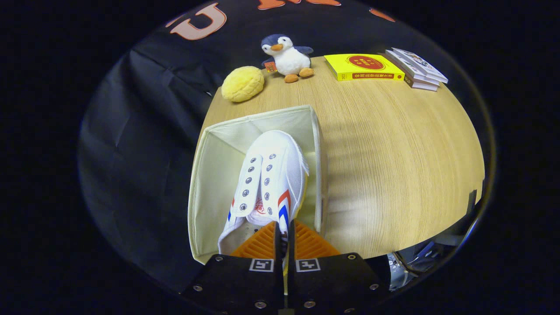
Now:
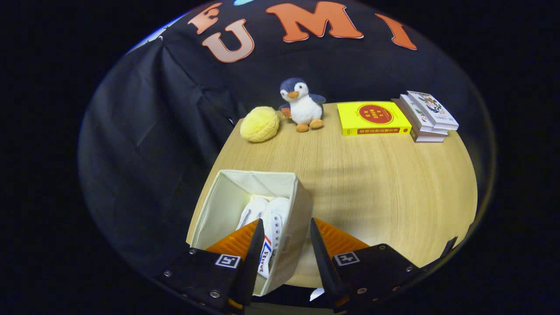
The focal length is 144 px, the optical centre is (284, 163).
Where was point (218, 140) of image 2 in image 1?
[198, 116]
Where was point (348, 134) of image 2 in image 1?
[344, 79]
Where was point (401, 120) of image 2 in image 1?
[393, 68]
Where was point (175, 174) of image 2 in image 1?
[162, 163]
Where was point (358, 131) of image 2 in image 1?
[353, 75]
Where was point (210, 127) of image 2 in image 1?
[188, 105]
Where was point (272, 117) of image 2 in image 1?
[256, 72]
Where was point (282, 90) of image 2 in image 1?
[264, 45]
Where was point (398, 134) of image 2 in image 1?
[393, 80]
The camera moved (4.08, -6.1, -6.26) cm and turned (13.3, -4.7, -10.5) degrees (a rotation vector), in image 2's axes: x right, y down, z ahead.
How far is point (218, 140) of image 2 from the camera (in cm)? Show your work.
Match in image 1: (198, 116)
Lens distortion: too large to triangulate
Estimated depth ~ 104.1 cm
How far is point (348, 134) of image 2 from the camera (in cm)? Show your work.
Match in image 1: (344, 79)
Lens distortion: too large to triangulate
Estimated depth ~ 45.6 cm
